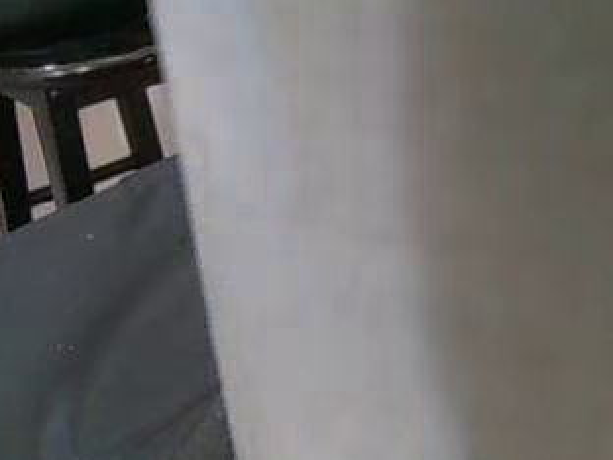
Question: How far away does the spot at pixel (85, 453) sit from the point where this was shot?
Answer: Approximately 26.2 cm.

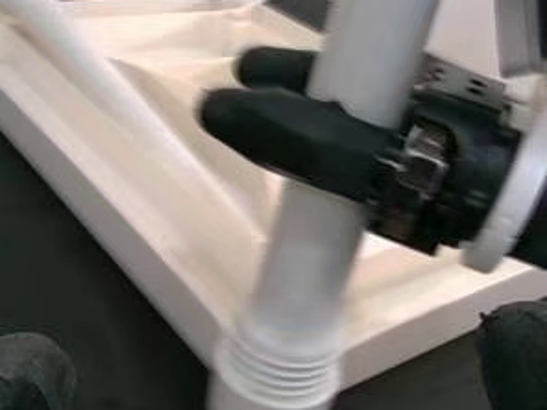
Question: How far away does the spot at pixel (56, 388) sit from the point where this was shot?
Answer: Approximately 9.0 cm.

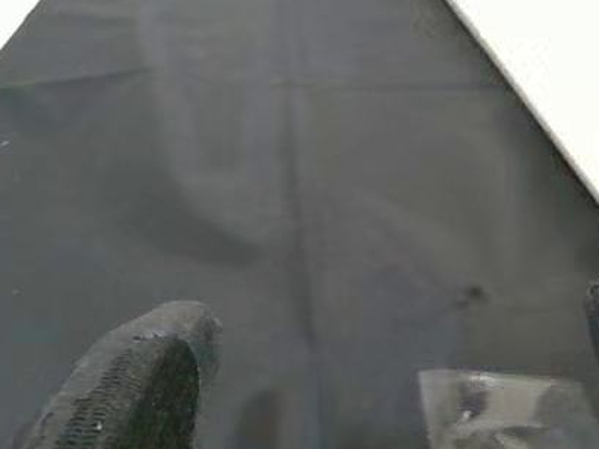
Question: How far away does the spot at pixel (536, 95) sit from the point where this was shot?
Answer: Approximately 32.2 cm.

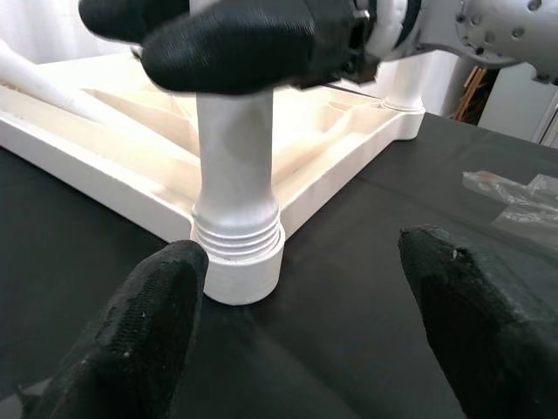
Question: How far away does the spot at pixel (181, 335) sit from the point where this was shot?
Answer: Approximately 7.7 cm.

